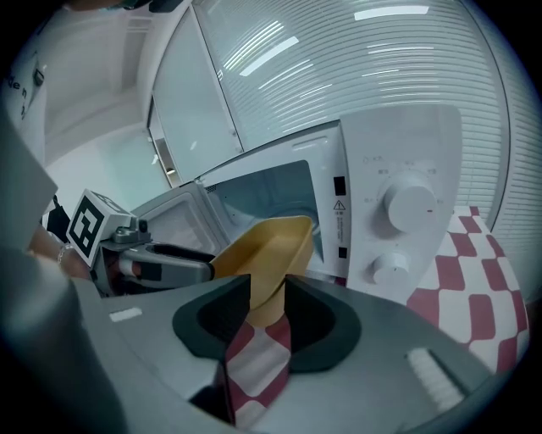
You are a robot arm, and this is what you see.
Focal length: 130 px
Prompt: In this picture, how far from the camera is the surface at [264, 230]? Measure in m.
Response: 0.207 metres

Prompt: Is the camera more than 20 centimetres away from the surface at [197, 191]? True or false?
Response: true

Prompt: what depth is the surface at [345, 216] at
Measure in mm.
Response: 153 millimetres

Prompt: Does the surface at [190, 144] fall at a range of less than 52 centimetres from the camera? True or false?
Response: false

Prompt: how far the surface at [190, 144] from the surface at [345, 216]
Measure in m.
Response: 1.250 metres

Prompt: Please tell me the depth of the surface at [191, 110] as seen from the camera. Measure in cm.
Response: 69.3 centimetres

